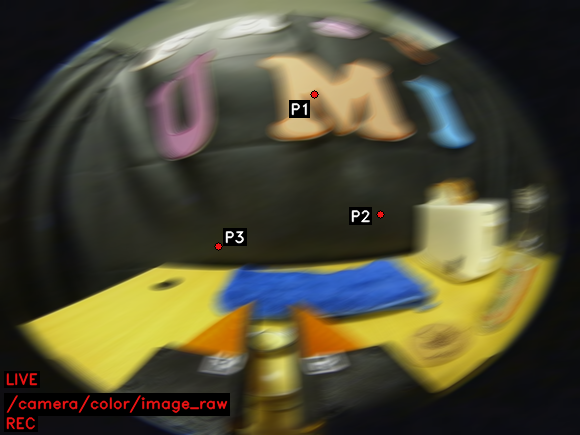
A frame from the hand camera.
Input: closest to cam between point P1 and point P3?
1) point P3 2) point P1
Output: 2
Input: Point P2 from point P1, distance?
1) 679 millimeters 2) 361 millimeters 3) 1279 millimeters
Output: 2
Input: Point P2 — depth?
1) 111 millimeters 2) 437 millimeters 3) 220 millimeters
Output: 2
